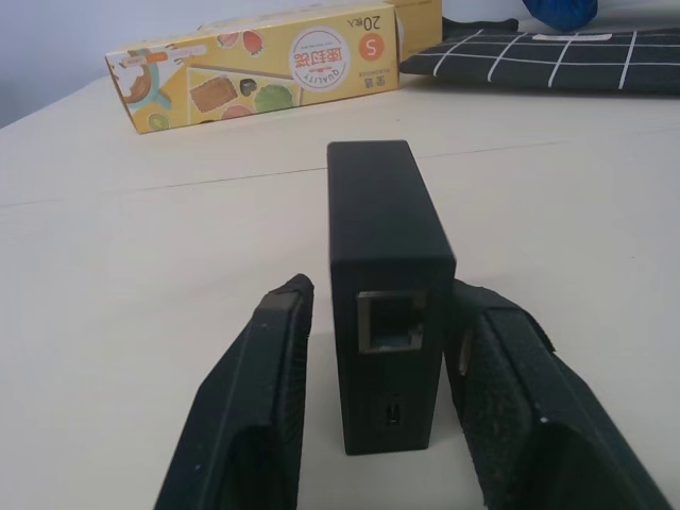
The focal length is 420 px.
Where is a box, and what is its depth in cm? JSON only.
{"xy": [389, 287], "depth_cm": 7.3}
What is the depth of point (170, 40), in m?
0.293
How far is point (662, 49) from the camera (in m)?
0.273
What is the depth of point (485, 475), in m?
0.077
